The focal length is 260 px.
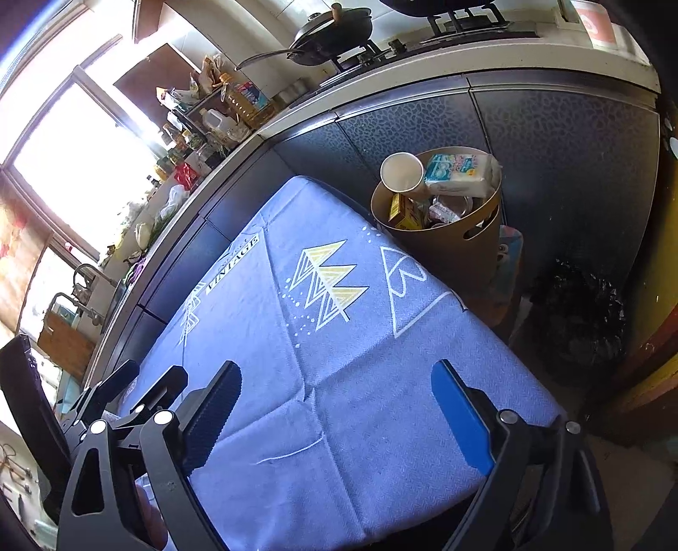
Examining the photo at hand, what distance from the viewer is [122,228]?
0.938 meters

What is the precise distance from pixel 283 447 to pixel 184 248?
75.9 centimetres

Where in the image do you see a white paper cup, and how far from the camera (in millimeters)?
(402, 173), 354 millimeters

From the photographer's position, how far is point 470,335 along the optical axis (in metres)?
0.172

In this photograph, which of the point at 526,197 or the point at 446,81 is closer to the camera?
the point at 446,81

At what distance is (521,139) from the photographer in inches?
12.00

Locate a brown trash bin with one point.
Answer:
(449, 245)

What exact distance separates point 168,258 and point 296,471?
0.785 m

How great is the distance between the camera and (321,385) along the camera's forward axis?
0.756 feet

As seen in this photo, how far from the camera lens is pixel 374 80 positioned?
1.225 ft

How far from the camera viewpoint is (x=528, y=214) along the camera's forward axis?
0.427 m

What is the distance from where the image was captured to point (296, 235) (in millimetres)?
390

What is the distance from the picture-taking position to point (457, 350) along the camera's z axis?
0.174 m

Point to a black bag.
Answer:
[580, 314]

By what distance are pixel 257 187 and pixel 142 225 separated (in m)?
0.617

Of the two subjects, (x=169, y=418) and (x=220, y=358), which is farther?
(x=220, y=358)

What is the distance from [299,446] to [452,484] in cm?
14.0

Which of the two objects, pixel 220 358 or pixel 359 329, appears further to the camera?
pixel 220 358

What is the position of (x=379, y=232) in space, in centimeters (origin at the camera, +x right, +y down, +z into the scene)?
(5.0, -6.5, 28.0)

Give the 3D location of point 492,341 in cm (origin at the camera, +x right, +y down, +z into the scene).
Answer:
(11.4, 3.5, 16.0)

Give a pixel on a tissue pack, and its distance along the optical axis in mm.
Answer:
(460, 170), 287 mm

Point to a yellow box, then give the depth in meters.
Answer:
(402, 212), 0.329 meters
